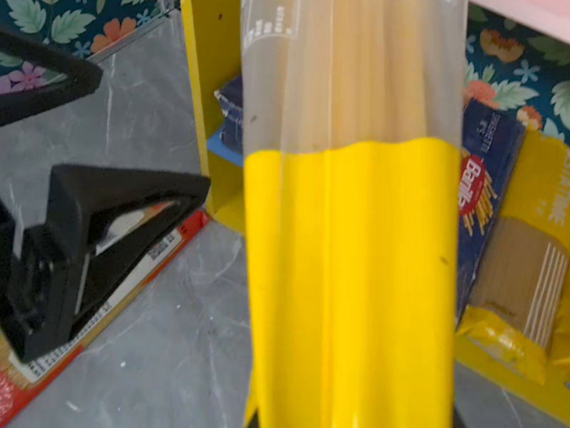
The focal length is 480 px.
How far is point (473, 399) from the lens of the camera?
0.534 meters

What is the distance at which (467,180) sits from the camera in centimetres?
45.6

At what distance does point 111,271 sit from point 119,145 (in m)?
0.540

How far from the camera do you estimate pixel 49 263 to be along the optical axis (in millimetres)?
167

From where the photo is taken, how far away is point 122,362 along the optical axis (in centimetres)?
55.1

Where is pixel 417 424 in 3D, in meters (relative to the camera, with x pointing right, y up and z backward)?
(0.018, -0.026, -0.066)

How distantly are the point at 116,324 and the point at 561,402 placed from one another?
49.1 cm

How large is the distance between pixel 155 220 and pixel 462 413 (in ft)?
1.452

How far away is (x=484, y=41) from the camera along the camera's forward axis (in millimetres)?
617

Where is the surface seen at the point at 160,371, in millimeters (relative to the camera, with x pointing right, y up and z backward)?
(-123, -148, -548)

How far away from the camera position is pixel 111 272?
0.205 meters

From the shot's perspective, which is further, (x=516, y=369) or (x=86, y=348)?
(x=86, y=348)

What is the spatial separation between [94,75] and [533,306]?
36.9 cm

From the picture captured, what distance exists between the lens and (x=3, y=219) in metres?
0.169

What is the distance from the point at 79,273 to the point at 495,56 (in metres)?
0.618

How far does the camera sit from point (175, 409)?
528mm

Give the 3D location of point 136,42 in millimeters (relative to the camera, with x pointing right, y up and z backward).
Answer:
(-248, 280, -835)

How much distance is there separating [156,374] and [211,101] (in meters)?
0.271

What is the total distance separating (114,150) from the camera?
2.305ft
